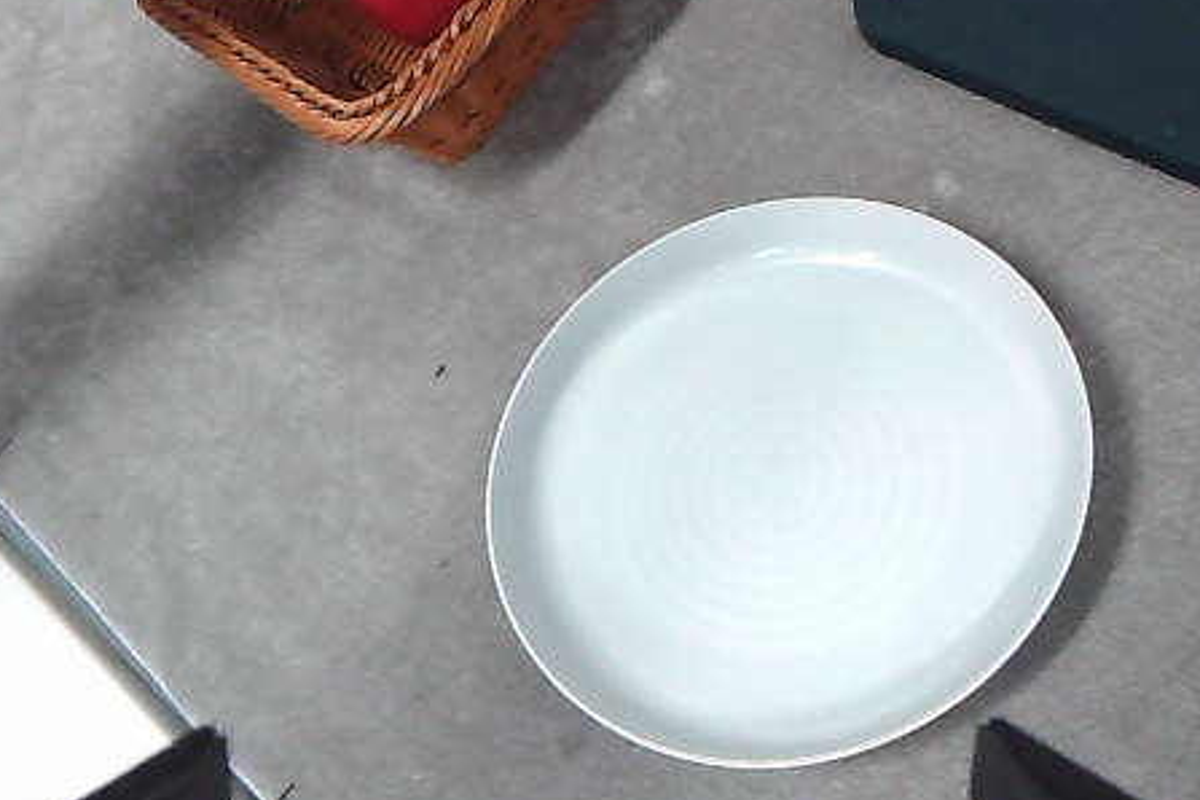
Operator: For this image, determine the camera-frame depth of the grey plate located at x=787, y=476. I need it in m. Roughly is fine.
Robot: 0.38 m
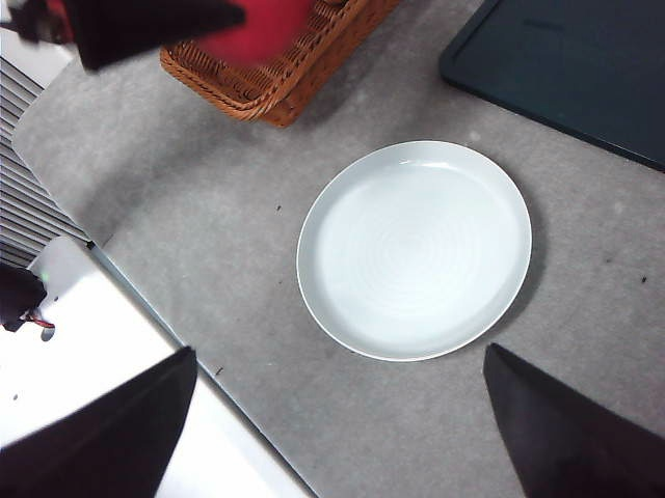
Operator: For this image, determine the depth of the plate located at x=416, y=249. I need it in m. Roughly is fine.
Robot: 0.38 m
